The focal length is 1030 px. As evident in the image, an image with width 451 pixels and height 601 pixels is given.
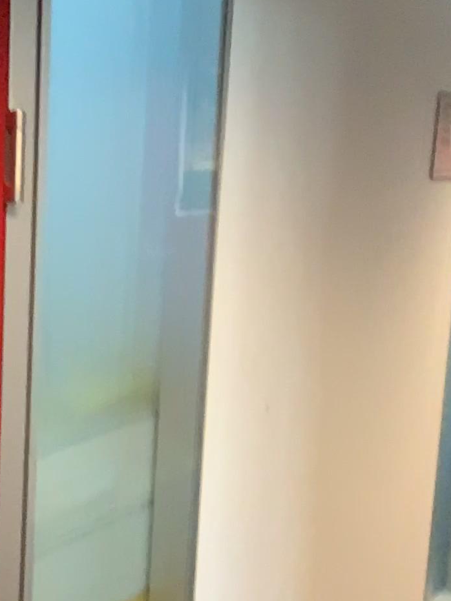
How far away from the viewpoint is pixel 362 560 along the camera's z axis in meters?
2.68

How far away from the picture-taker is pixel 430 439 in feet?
9.76

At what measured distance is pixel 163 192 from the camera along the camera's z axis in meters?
1.86

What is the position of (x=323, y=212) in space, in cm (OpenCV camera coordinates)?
(21, -19, 217)

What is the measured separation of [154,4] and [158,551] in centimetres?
101

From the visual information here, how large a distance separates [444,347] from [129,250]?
137cm

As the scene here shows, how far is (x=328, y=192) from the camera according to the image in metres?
2.18

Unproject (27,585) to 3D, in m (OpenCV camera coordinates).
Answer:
(-0.31, 0.45, 1.61)

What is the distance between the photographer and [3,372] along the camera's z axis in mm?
1414

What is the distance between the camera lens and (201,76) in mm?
1760

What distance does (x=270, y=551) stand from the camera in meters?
2.23

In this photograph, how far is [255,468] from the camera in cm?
212

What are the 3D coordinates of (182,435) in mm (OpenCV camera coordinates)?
(-79, 247, 1899)

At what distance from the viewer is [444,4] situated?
2.61m
